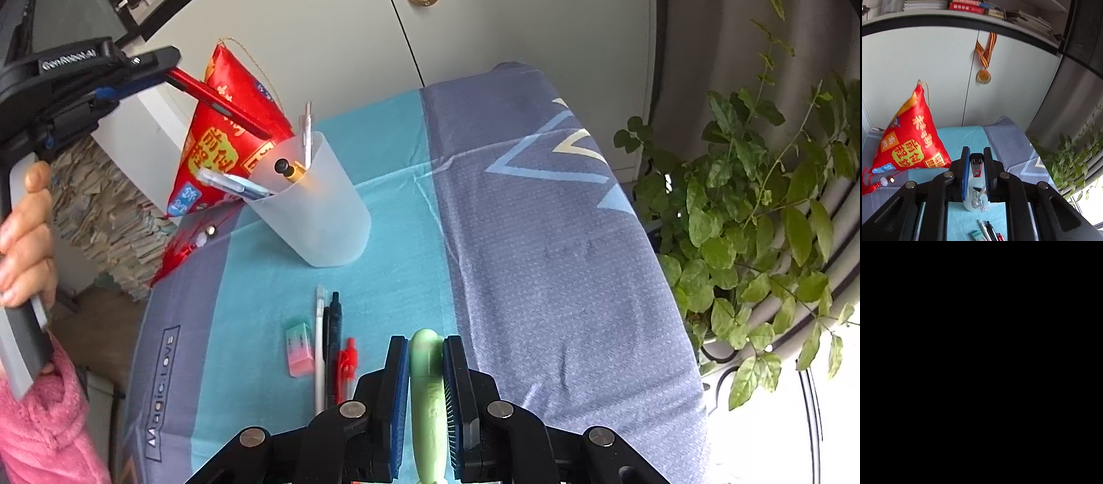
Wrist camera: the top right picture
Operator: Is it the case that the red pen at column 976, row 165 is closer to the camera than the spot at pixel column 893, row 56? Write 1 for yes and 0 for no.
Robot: 1
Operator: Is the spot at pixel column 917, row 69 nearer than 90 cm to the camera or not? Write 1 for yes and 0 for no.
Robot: 1
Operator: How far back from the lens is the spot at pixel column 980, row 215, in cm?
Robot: around 22.6 cm
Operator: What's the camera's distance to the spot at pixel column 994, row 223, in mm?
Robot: around 215 mm
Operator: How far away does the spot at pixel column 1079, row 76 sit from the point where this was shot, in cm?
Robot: around 54.7 cm
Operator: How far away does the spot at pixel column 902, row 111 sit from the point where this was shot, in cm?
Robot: around 20.6 cm
